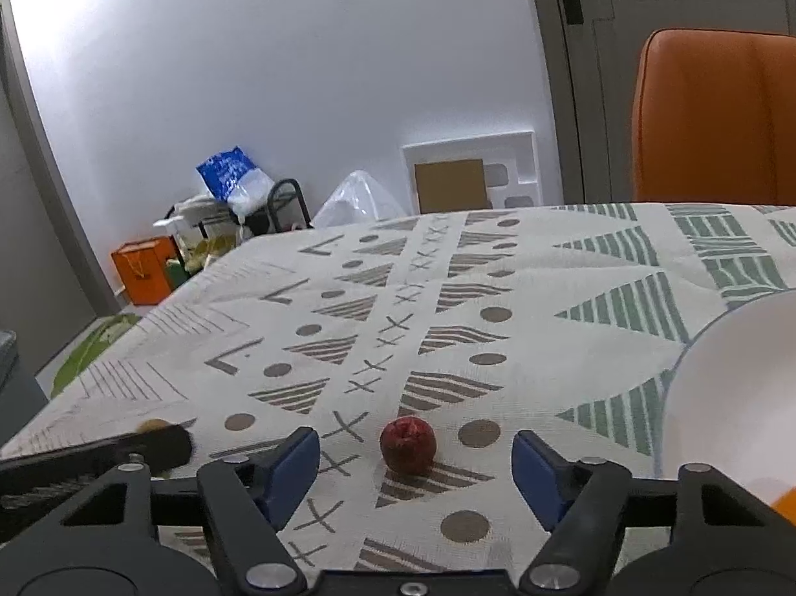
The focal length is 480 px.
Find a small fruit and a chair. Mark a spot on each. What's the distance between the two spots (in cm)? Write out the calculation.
Small fruit: at (407, 445), depth ≈ 19.8 cm
Chair: at (769, 122), depth ≈ 49.9 cm
Difference across the image ≈ 60.3 cm
Depth difference = 49.9 - 19.8 = 30.1 cm
Total distance = √(difference across the image² + depth difference²) = √(60.3² + 30.1²) = 67.4 cm
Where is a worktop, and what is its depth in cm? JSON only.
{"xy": [530, 296], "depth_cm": 29.5}
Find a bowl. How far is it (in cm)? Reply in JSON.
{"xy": [743, 361], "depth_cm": 17.2}
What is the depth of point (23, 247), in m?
1.938
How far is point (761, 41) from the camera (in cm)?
47.9
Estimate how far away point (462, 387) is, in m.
0.235
